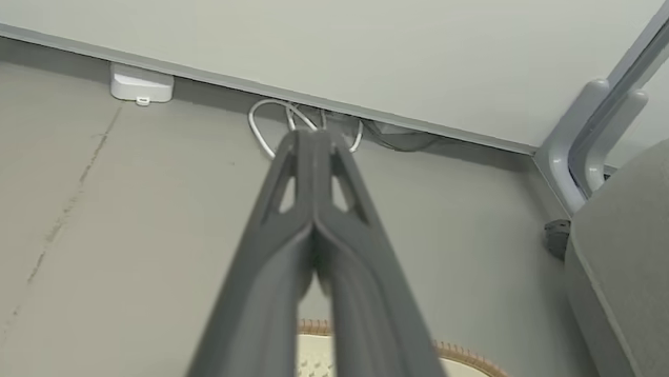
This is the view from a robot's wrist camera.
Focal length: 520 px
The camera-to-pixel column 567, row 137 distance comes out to 914 mm.
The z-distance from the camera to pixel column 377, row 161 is 884 mm.
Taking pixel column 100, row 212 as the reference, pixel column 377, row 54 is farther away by 131 mm.
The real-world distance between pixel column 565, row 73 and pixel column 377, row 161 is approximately 339 mm.
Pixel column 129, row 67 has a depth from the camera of 775 mm.
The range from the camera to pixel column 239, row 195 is 730 mm.
